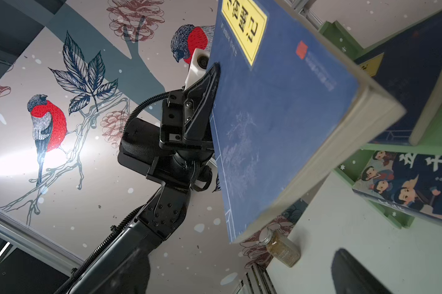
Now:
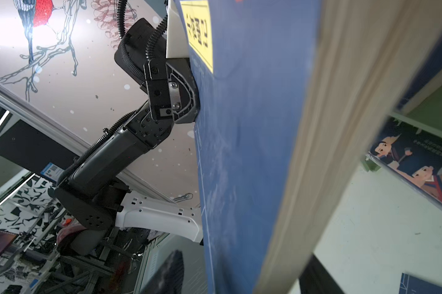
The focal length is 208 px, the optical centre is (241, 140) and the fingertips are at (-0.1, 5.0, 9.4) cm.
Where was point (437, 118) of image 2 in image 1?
out of view
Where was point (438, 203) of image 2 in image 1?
out of view
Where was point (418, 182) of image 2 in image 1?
out of view
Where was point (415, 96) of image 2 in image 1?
[416, 125]
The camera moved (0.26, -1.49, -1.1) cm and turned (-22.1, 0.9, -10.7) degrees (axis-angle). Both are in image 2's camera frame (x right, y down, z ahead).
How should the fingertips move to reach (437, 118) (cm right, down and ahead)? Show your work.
Match in image 1: out of view, so can't triangulate
Depth ≈ 16.0 cm
Right of the camera ≈ 15.2 cm
Down from the camera ≈ -1.6 cm
From the fingertips = (right, down, depth) - fingertips = (15.2, -1.6, 16.0) - (-0.1, 5.0, 9.4) = (15.3, -6.6, 6.6) cm
Between the fingers? no
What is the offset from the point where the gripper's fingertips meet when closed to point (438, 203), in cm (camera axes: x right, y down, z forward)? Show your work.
Match in image 1: out of view, so can't triangulate
Depth ≈ 23.3 cm
Right of the camera ≈ 22.1 cm
Down from the camera ≈ 6.7 cm
From the fingertips = (right, down, depth) - fingertips = (22.1, 6.7, 23.3) - (-0.1, 5.0, 9.4) = (22.2, 1.7, 13.9) cm
Between the fingers? no
